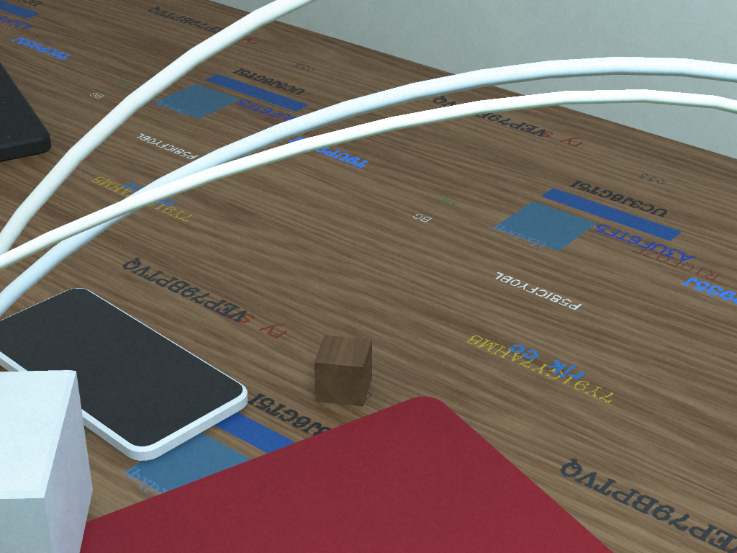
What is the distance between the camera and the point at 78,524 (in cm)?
57.5

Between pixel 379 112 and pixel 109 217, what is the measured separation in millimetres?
542

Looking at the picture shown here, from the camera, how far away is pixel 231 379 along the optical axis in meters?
0.67

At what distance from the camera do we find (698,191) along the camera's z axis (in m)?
0.85

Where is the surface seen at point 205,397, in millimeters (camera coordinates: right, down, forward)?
(-77, 57, 658)

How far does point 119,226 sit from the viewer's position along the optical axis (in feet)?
2.69

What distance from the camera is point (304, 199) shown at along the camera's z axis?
0.85 m

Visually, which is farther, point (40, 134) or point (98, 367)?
point (40, 134)

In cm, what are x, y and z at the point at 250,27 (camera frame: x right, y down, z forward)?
(-4.3, -9.1, 51.1)

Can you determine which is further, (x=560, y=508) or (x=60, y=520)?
(x=560, y=508)

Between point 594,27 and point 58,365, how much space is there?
43.5 centimetres

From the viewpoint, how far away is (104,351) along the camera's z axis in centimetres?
69.2

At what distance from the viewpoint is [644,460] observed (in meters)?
0.63

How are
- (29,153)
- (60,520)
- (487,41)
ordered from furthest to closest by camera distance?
(487,41)
(29,153)
(60,520)

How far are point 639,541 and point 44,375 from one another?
10.09 inches

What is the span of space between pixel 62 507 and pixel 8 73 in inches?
21.69

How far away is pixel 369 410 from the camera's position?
66.3 centimetres

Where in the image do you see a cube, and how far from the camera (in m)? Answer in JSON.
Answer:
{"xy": [343, 370], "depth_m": 0.656}
